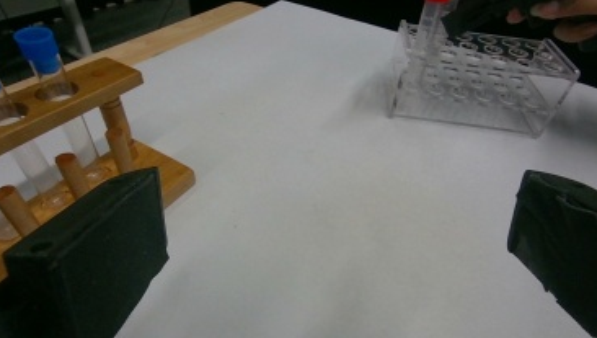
Between the spot at (402,245) and the spot at (382,182), which is further from where the shot was taken? Tell me briefly.
Answer:
It's the spot at (382,182).
Straight-line distance, the spot at (402,245) to the spot at (194,216)? A rough figure will do. Tell me briefly.
Answer:
About 148 millimetres apart.
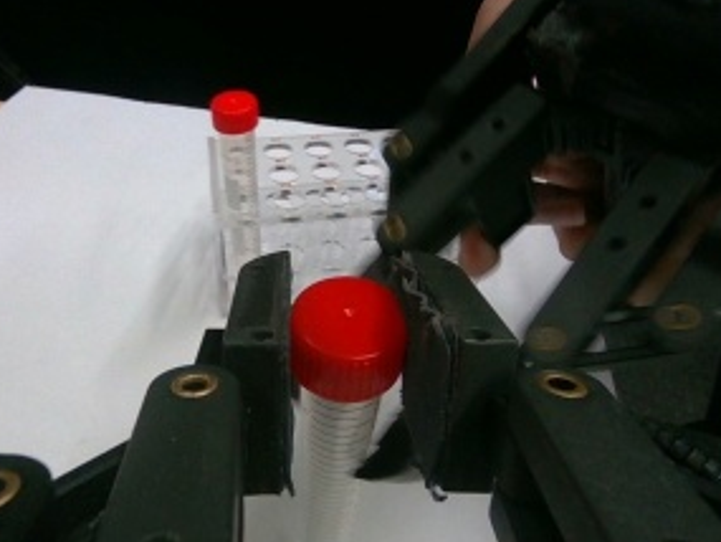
Between the spot at (628,333) and the red cap at (345,335), which is further from where the shot was taken? Tell me briefly.
Answer:
It's the spot at (628,333).
Straight-line distance, the red cap at (345,335) to the spot at (628,333)? A rough figure will do. Tell me briefly.
Answer:
About 62 millimetres apart.
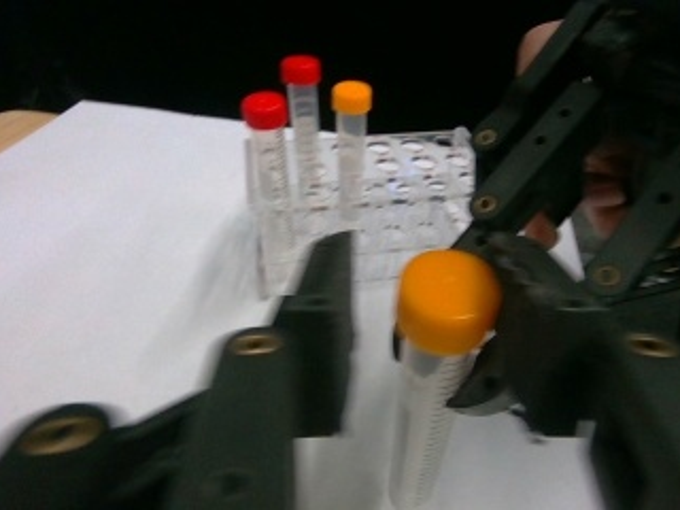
Between the spot at (45,60) and the orange cap at (447,302), which is further from where the shot was taken? Tell me briefly.
Answer:
It's the spot at (45,60).
Straight-line distance, the spot at (45,60) to the orange cap at (447,302)? A rough figure will do. Tell me briefly.
Answer:
About 1498 millimetres apart.
